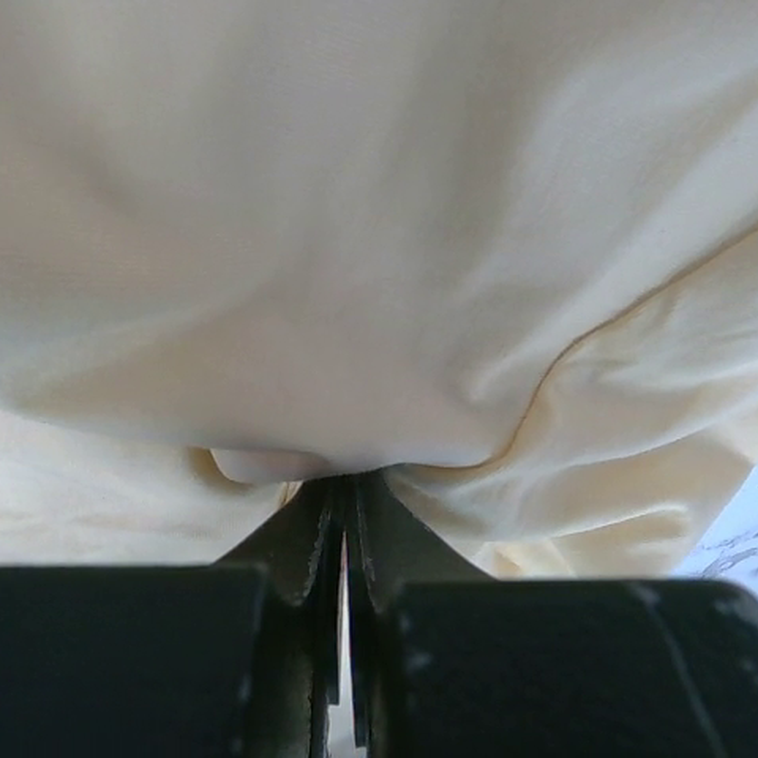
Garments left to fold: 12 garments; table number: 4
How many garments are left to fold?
There are 12 garments left to fold.
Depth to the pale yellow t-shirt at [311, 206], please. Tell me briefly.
Roughly 10.0 centimetres.
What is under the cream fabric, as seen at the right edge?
A white surface with grey veins
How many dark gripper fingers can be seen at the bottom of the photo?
There are two dark gripper fingers.
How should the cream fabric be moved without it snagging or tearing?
Hold it firmly by a fold and lift it slowly, without yanking.
